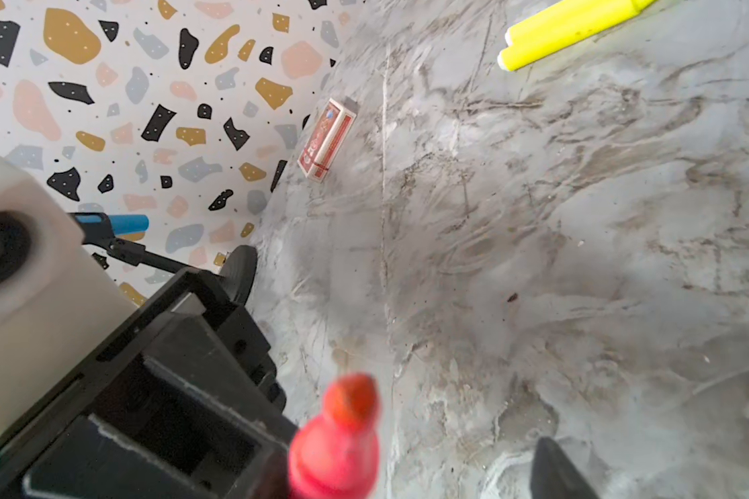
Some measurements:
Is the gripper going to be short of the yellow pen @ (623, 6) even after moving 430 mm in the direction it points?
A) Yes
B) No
B)
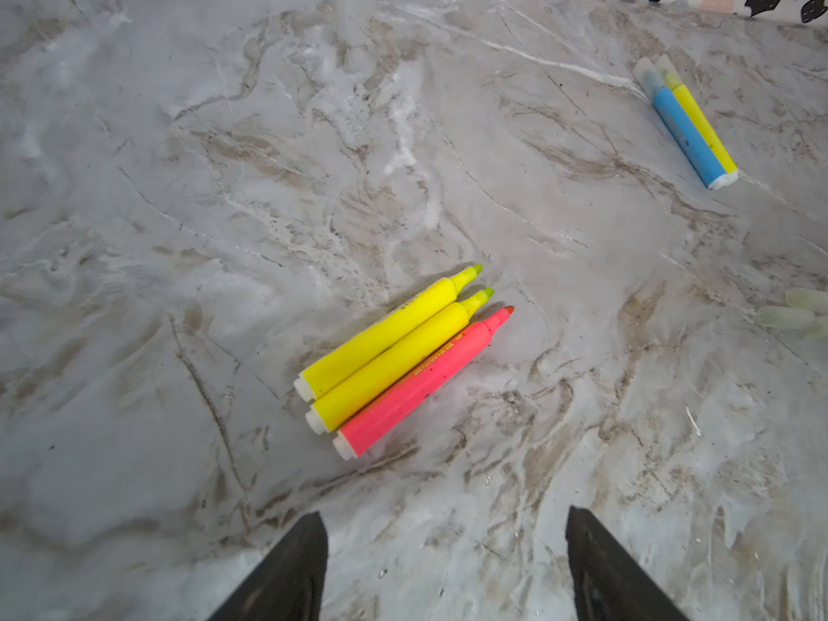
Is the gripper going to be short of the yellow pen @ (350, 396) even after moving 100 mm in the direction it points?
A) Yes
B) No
B)
